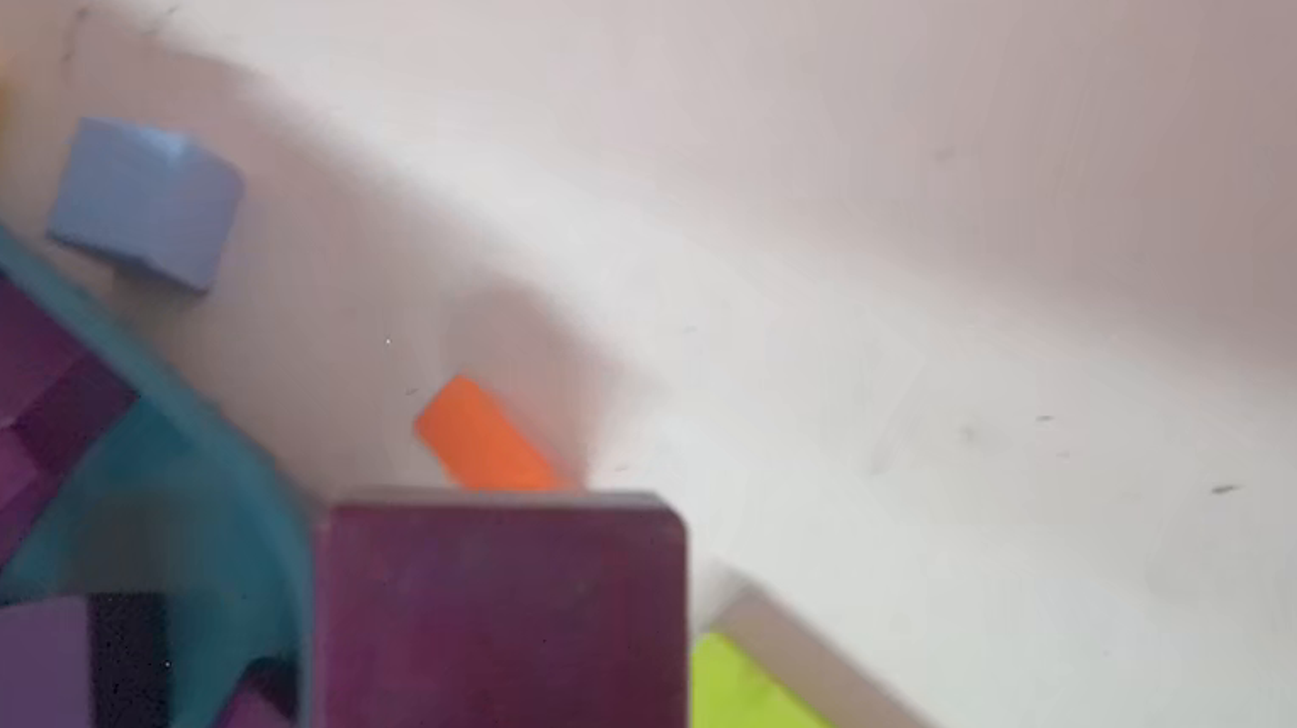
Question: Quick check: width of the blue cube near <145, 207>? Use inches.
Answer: 1.6

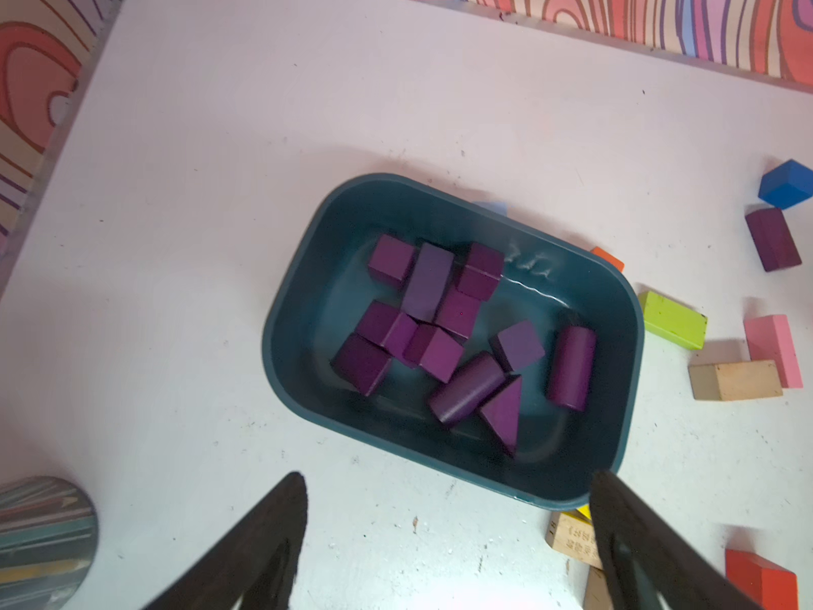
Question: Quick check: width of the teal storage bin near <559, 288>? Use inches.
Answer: 6.4

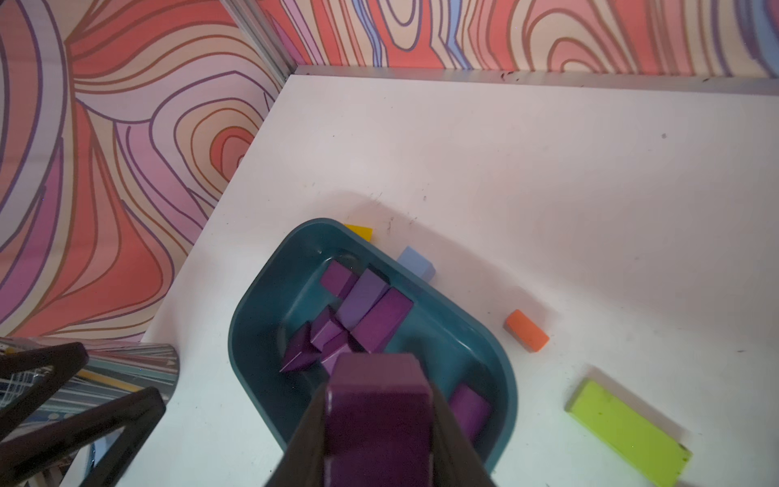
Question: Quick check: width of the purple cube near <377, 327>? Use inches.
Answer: 1.2

